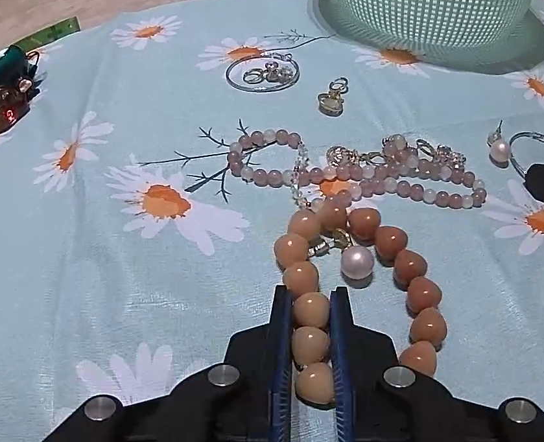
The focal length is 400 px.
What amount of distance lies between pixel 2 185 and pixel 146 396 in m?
0.152

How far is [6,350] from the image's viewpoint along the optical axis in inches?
4.74

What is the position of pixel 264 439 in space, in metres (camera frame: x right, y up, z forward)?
(-0.002, -0.039, 0.063)

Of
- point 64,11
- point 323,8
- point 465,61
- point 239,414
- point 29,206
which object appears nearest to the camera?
point 239,414

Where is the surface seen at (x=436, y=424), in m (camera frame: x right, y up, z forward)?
(0.028, -0.037, 0.060)

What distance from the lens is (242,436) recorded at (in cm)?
6.4

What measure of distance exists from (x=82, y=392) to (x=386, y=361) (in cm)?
9.5

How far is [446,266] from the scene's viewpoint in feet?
0.455

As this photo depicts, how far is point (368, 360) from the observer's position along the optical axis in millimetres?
84

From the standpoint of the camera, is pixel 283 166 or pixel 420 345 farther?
pixel 283 166

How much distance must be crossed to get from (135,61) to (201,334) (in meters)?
0.205

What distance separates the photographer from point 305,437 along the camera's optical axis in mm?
102

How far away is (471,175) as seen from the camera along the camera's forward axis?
17.1 cm

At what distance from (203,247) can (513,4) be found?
251mm

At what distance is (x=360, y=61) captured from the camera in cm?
24.0

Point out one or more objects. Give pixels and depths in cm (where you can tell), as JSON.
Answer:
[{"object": "orange bead bracelet", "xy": [408, 267]}, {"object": "pearl", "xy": [357, 264], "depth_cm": 13.6}, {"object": "cloth", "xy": [17, 266], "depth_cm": 14.7}, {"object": "gold charm", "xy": [331, 100], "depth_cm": 21.2}, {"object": "pink bead necklace", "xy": [361, 181]}]

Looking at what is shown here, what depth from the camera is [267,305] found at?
13.2 centimetres

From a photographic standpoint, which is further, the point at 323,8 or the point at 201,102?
the point at 323,8
